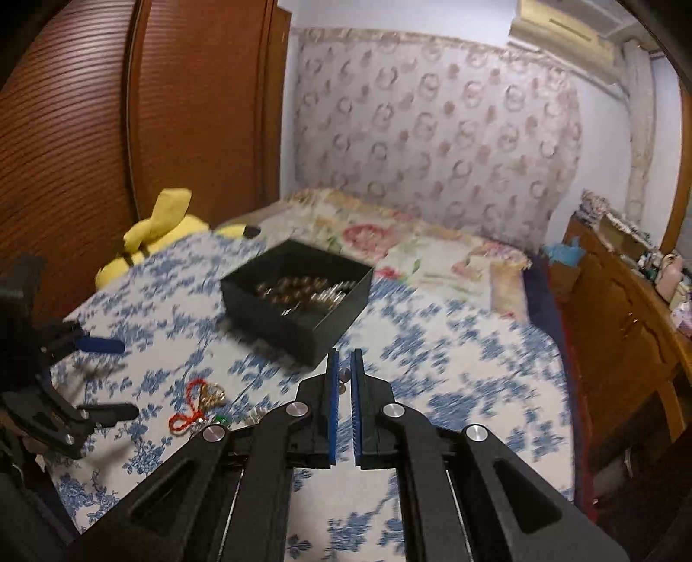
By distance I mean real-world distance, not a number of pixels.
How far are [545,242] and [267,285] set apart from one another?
2.15 meters

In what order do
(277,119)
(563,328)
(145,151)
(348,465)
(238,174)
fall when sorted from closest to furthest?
(348,465) < (145,151) < (563,328) < (238,174) < (277,119)

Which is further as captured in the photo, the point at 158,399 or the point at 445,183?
the point at 445,183

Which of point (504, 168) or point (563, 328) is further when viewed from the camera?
point (504, 168)

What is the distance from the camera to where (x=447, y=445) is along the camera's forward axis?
0.217ft

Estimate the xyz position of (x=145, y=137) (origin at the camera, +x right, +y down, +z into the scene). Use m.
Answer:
(-0.683, -0.530, 0.608)

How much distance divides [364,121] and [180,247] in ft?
6.15

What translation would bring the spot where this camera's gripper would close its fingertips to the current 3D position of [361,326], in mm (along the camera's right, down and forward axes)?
(19, 4, 181)

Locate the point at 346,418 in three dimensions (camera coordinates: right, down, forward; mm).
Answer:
(1, 111, 217)

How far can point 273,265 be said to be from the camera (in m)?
0.34

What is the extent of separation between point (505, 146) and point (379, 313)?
6.257ft

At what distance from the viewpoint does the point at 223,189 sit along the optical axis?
42.93 inches

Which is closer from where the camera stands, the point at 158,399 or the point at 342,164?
the point at 158,399

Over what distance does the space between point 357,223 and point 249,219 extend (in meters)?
0.51

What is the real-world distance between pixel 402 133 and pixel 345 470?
2080 millimetres

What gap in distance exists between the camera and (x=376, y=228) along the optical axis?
1.25 meters

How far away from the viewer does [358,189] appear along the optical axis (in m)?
2.10

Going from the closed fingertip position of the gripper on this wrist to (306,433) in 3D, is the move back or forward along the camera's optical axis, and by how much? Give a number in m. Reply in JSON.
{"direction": "back", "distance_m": 0.059}

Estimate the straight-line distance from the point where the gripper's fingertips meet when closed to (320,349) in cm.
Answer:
12.3

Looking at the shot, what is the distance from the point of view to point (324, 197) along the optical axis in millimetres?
1394

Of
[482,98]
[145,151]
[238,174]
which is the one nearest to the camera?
[145,151]

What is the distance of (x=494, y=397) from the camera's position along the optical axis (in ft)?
0.76

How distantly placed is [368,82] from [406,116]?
411 millimetres

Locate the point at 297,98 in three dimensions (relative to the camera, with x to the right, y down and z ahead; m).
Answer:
(-0.403, -1.646, 1.816)

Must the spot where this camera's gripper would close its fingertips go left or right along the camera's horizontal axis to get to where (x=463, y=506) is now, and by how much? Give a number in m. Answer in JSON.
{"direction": "right", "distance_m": 0.031}

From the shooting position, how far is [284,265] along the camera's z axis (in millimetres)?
359

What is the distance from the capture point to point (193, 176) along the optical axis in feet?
2.94
